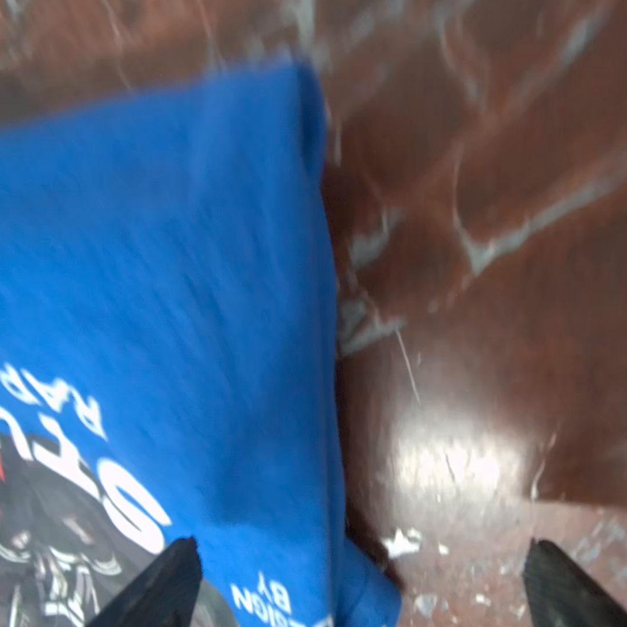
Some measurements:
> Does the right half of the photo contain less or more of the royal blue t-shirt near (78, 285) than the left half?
less
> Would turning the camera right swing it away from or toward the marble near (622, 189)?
toward
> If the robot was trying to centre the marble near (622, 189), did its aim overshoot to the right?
no
